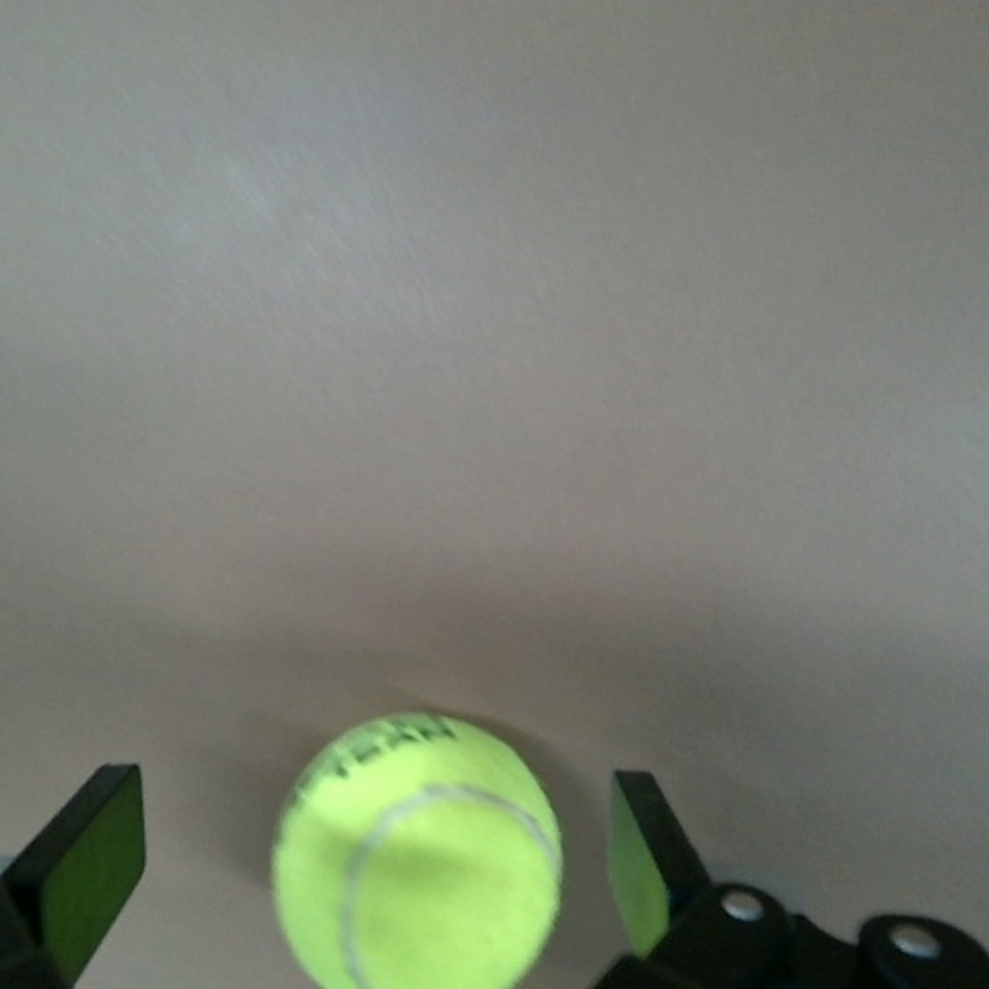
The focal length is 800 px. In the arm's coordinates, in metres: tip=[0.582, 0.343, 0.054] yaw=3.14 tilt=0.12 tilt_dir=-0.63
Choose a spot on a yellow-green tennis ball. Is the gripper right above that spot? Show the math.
Yellow-green tennis ball: at (419, 845)
Where the gripper would land: (400, 741)
Error right in the image ≈ 0.006 m
Error up in the image ≈ -0.017 m
Image right, in the arm's axes = (cos(yaw), sin(yaw)) = (cos(3.14), sin(3.14)) = (-1.000, 0.002)
Image up, in the arm's axes = (-sin(yaw), cos(yaw)) = (-0.002, -1.000)
Move = error right × image right + error up × image up = 0.006 × (-1.000, 0.002) + (-0.017) × (-0.002, -1.000) = (-0.006, 0.017) m
Target = tip + move = (0.582, 0.343) + (-0.006, 0.017) = (0.576, 0.360) m
Length of the move = √((-0.006)² + 0.017²) = 0.018 m
Lined up (within 0.02 m)? 0.018 < 0.02, so yes
